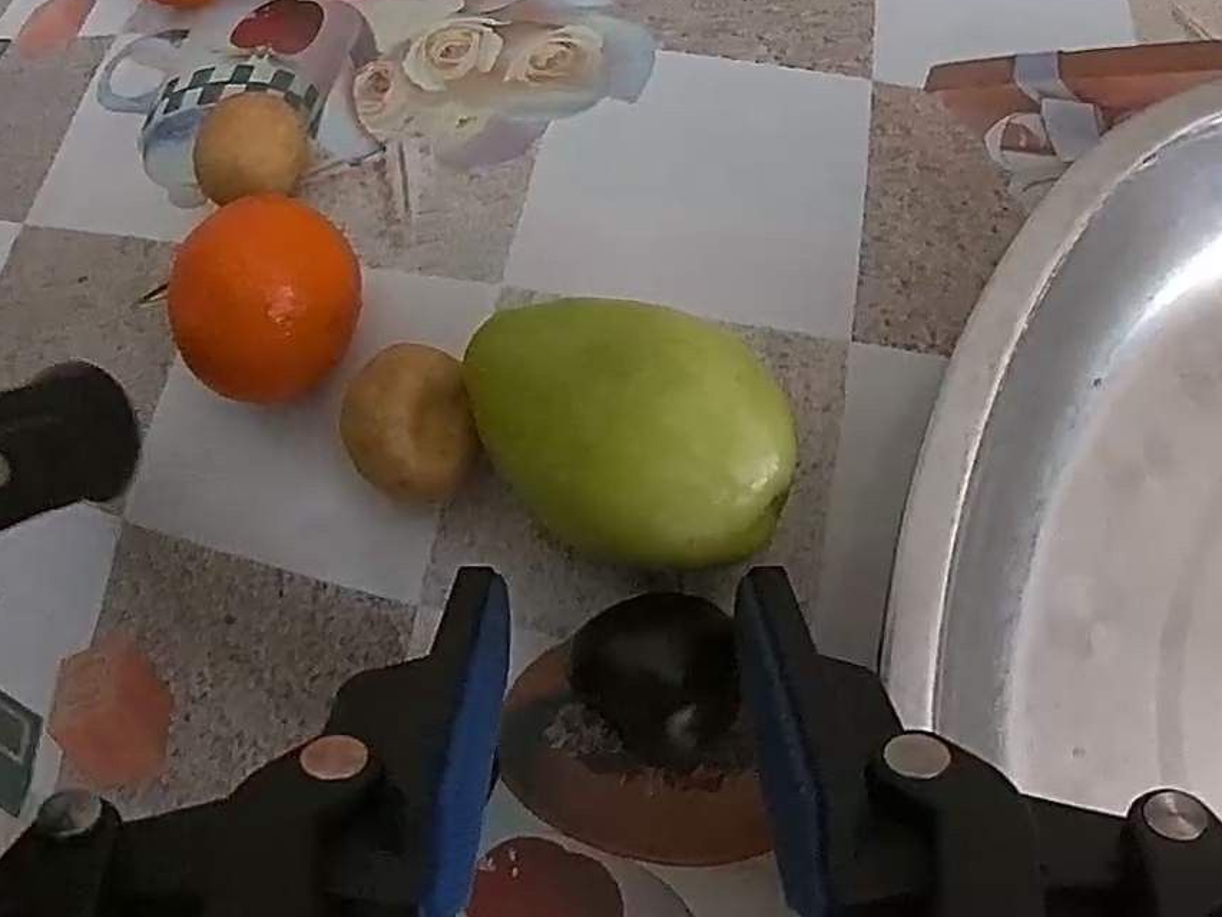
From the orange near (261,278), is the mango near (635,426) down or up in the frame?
Down.
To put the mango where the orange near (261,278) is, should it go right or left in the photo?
Left.
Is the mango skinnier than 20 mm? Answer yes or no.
No.
